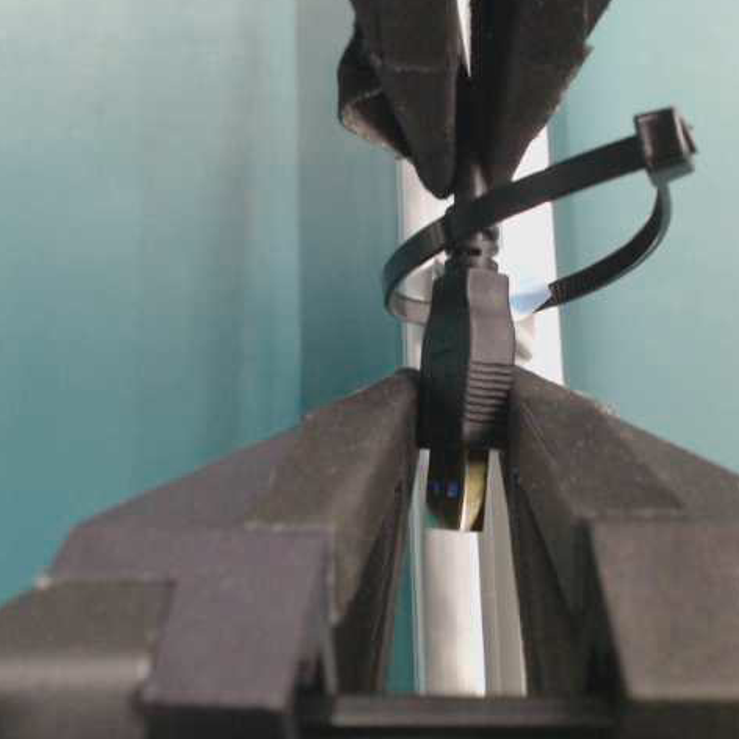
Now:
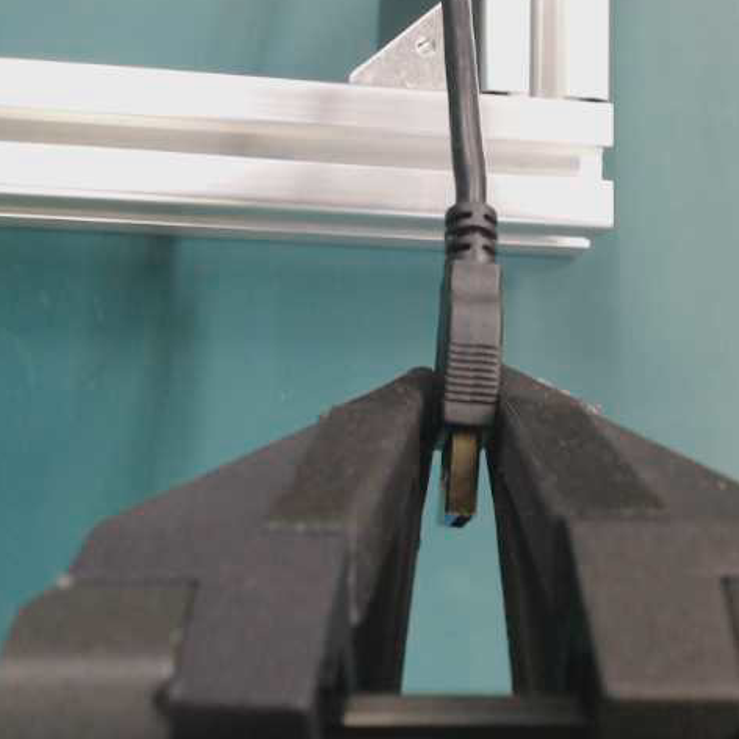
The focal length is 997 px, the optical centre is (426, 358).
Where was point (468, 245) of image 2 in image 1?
moved
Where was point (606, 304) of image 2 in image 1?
out of view
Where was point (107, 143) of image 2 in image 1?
out of view
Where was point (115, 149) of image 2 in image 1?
out of view
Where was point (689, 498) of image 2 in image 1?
on the gripper
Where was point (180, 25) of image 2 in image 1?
out of view
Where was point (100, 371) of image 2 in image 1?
out of view
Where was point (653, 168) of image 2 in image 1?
out of view
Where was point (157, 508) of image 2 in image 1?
on the gripper
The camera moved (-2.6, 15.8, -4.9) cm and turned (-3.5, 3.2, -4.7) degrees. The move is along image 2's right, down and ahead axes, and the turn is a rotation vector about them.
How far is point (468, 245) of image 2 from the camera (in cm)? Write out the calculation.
Same point in image 1: it moved, so can't triangulate
Depth by eye: about 15.4 cm
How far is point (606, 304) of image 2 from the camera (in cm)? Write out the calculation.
Same point in image 1: out of view, so can't triangulate
Depth by eye: about 24.6 cm
